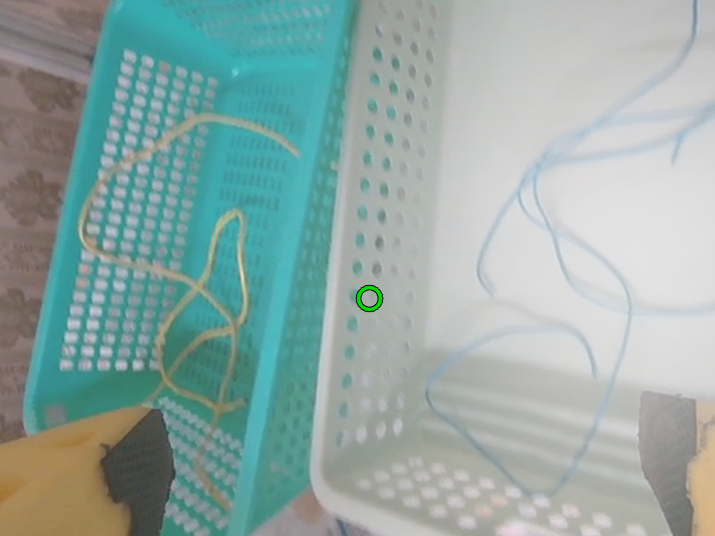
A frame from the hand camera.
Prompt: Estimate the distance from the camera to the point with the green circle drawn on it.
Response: 324 mm.

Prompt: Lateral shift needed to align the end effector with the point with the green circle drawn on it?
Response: 17 mm left.

